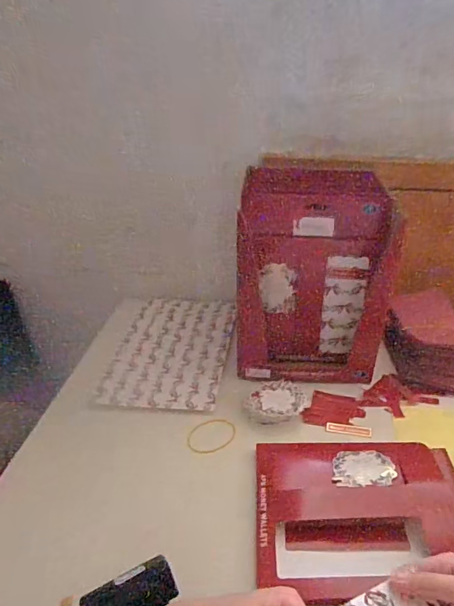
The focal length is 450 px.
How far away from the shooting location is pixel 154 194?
85.3 cm

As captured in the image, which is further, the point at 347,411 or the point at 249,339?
the point at 249,339

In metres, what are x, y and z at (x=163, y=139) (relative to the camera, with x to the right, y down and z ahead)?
(-0.096, -0.249, 0.815)

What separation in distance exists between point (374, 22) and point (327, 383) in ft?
1.746

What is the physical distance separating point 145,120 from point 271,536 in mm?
665

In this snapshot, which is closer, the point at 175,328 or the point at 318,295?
the point at 318,295

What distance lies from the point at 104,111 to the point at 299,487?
2.118 feet

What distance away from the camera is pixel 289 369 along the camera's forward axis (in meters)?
0.652

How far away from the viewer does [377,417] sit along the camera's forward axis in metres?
0.573

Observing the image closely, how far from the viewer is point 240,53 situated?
75.7cm

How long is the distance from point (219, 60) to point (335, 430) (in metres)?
0.574

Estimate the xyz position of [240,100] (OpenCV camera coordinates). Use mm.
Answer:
(28, -301, 785)

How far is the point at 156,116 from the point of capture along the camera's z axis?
806 mm

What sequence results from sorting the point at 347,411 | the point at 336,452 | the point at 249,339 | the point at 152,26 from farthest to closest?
the point at 152,26, the point at 249,339, the point at 347,411, the point at 336,452

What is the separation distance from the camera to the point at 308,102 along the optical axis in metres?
0.783

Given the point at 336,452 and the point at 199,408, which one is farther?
the point at 199,408

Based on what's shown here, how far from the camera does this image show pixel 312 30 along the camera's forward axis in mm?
747

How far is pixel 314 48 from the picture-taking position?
75.6 centimetres

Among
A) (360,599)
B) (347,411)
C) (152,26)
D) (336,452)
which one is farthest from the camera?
(152,26)

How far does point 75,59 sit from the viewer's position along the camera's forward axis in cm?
75.8

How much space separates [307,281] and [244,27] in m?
0.380

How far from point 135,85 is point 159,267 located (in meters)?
0.280

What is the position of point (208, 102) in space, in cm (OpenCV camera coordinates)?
(-2.2, -29.8, 79.2)
